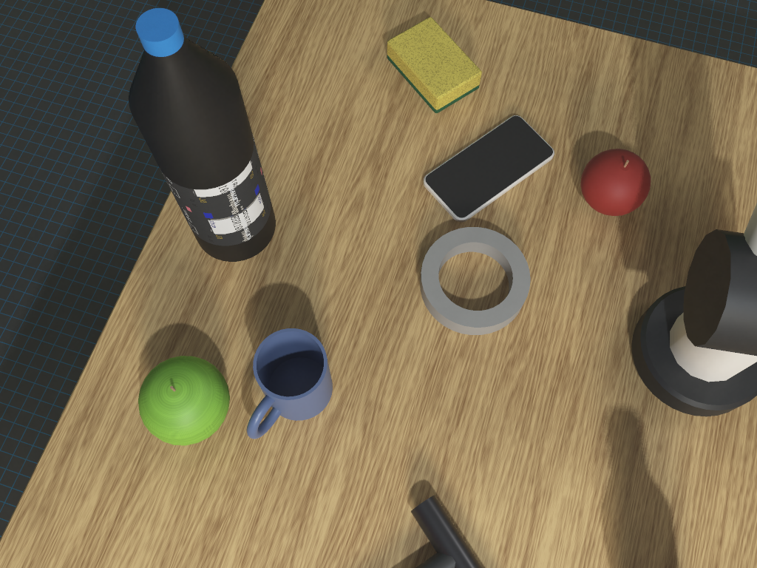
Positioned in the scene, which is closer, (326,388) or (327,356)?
(326,388)

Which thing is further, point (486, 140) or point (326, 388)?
point (486, 140)

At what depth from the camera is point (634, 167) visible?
0.77 metres

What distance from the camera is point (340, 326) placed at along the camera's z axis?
770mm

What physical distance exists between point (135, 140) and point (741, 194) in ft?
4.87

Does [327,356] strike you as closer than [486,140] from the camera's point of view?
Yes

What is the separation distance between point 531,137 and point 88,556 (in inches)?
24.58

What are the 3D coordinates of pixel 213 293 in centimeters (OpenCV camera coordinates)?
(-17.3, 1.0, 78.3)

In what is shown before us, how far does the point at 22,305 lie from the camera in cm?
171.4

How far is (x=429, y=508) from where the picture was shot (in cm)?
67.6

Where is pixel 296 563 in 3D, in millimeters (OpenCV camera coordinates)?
(-75, 255, 683)

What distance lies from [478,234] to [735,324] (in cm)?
28.2

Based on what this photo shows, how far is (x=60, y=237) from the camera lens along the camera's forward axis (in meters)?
1.78

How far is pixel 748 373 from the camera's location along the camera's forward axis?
28.15 inches

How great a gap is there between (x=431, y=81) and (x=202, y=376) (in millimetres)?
419

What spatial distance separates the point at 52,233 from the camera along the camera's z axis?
1.78 metres

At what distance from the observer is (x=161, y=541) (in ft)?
2.27
